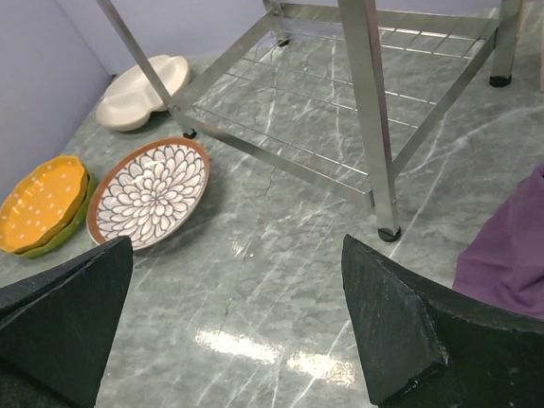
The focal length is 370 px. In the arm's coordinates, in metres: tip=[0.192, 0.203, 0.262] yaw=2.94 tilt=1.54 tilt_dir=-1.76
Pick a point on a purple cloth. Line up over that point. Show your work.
Purple cloth: pixel (500, 266)
Spot straight below the gripper: (355, 383)
Error right in the picture ~ 0.144 m
Error up in the picture ~ 0.079 m
Picture right, in the arm's axes = (cos(yaw), sin(yaw)) = (cos(2.94), sin(2.94)) = (-0.980, 0.200)
Picture up, in the arm's axes = (-sin(yaw), cos(yaw)) = (-0.200, -0.980)
Move = error right * picture right + error up * picture up = 0.144 * (-0.980, 0.200) + 0.079 * (-0.200, -0.980) = (-0.157, -0.049) m
New position = tip + move = (0.192, 0.203) + (-0.157, -0.049) = (0.035, 0.154) m
Length of the move = sqrt((-0.157)**2 + (-0.049)**2) = 0.164 m
Lined up to begin with (within 0.02 m)? 0.164 >= 0.02, so no
